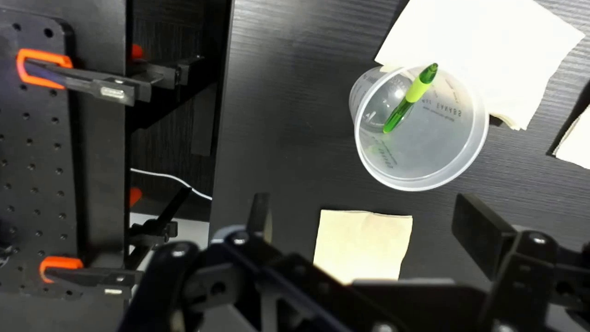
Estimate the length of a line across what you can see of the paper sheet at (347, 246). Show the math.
True size: about 10.8 cm
Edges: (316, 243), (406, 252)
Size in the image = sqrt((406 - 316)^2 + (252 - 243)^2) = 90 px
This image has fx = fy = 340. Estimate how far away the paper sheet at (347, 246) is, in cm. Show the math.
Distance from the camera = focal length * true size / size in the image = 340 * 10.8 / 90 = 40.8 cm
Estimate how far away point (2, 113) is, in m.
0.307
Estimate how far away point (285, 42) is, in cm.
31.7
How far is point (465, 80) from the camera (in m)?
0.229
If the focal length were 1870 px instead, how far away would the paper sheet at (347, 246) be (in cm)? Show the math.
Distance from the camera = focal length * true size / size in the image = 1870 * 10.8 / 90 = 224.4 cm
